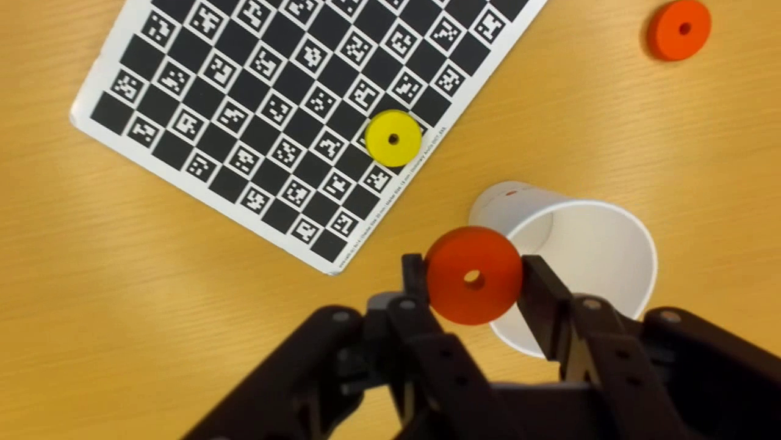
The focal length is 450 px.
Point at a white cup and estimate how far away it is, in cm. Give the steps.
Location: (592, 240)
Opposite edges: (478, 198), (656, 275)
Apparent span = √((656 − 478)² + (275 − 198)²) = 194 px
Actual span ≈ 12.0 cm
Depth = focal length × actual span / apparent span = 450 × 12.0 / 194 = 27.8 cm
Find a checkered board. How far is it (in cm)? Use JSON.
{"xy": [237, 87], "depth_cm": 27.9}
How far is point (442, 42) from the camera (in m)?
0.282
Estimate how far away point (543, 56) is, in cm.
29.6
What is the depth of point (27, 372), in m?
0.353
